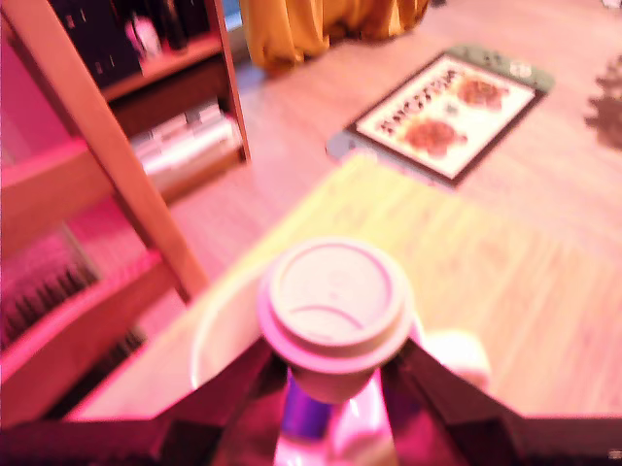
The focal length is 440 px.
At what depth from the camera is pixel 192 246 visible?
1.18 m

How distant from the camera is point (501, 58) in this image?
170.7 centimetres

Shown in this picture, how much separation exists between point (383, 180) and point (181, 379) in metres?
0.18

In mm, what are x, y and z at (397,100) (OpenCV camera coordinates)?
(293, -484, 1556)

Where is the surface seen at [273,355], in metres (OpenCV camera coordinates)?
(-0.010, 0.028, 0.104)

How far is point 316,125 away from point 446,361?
1390 mm

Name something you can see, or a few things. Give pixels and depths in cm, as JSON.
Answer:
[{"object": "coffee capsule", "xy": [333, 309], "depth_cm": 9.5}]

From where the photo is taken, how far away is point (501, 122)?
1.47m

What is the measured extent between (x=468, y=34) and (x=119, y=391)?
6.556 ft

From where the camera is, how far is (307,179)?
4.347 ft

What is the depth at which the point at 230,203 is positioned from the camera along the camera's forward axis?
1.27 metres

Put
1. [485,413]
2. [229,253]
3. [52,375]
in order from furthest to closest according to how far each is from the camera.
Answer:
[229,253] → [52,375] → [485,413]

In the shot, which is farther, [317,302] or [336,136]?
[336,136]

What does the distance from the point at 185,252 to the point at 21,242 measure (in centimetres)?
14.5

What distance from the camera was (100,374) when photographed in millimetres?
511

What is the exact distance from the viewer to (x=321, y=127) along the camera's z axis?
147.7 cm

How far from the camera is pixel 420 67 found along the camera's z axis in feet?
5.54

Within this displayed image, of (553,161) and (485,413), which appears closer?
(485,413)
